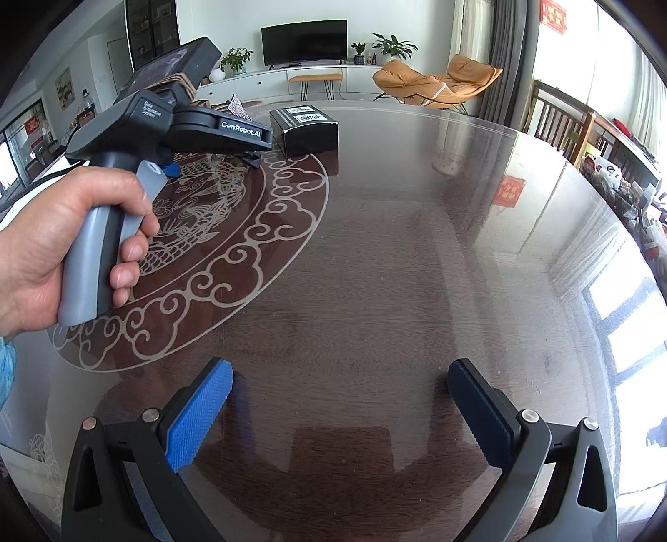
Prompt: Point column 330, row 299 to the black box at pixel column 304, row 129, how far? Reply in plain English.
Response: Roughly 0.190 meters.

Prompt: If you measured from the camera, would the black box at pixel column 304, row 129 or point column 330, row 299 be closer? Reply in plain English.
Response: Point column 330, row 299 is closest.

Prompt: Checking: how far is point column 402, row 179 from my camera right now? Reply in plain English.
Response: That's 0.220 meters.

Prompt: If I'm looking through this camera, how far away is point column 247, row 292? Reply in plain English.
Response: The depth is 0.147 meters.

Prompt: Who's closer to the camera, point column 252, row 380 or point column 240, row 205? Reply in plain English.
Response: Looks like point column 252, row 380.

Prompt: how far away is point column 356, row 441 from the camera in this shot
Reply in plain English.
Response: It's 0.099 meters away.

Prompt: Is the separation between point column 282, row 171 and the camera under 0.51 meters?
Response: Yes

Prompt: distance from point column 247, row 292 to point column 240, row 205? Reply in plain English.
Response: Somewhere around 0.094 meters.

